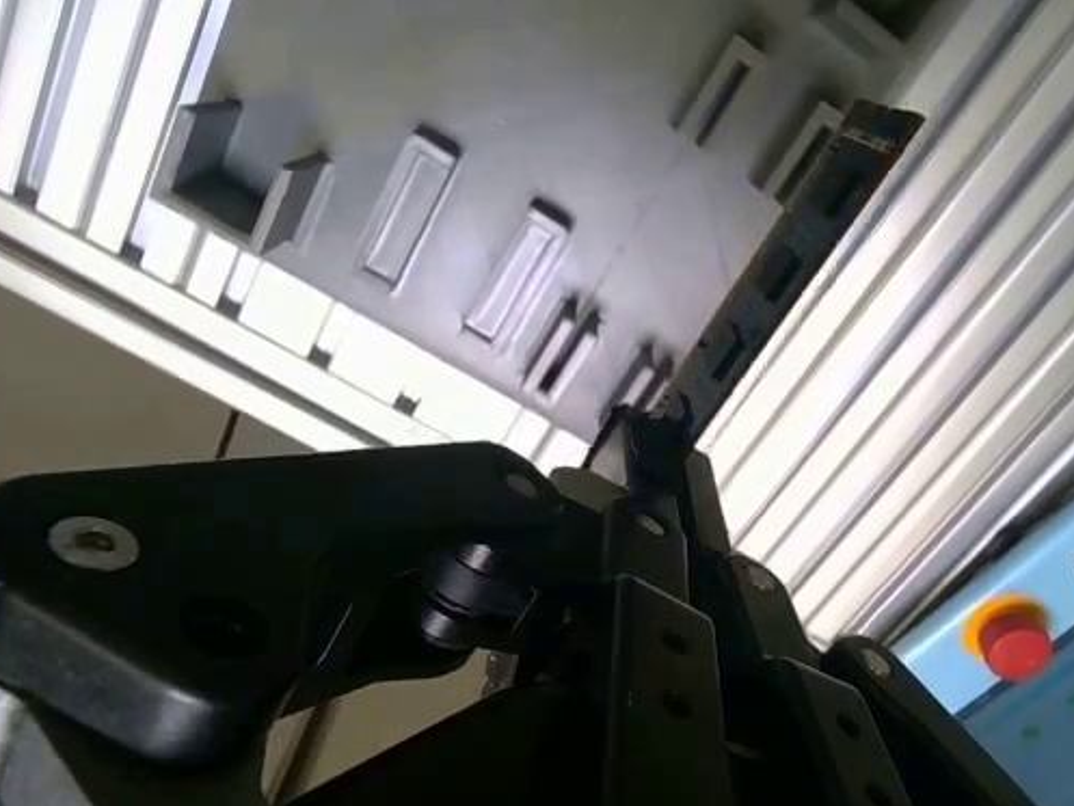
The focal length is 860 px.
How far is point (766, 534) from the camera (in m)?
0.399
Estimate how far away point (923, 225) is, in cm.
33.2
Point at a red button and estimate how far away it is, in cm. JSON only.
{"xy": [1014, 645], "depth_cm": 36.5}
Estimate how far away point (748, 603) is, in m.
0.116
